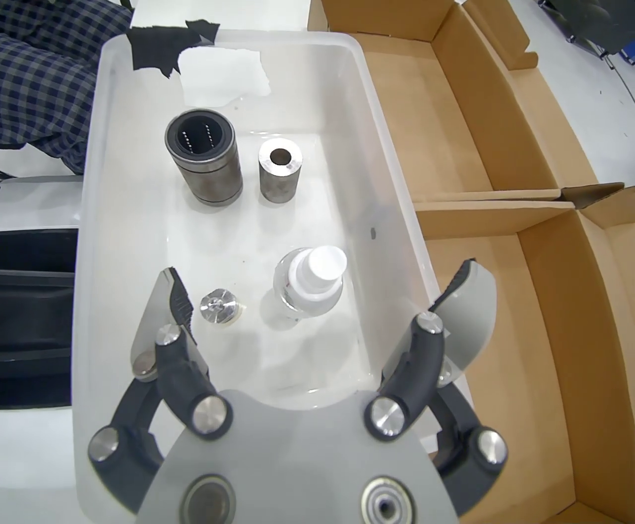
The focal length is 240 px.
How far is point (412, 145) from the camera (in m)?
0.29
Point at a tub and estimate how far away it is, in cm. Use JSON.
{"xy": [392, 163], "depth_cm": 16.1}
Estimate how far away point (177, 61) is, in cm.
17.7
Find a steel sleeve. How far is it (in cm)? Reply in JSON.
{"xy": [282, 171], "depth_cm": 20.0}
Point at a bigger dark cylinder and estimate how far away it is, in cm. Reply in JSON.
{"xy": [203, 158], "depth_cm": 17.0}
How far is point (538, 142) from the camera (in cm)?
23.7
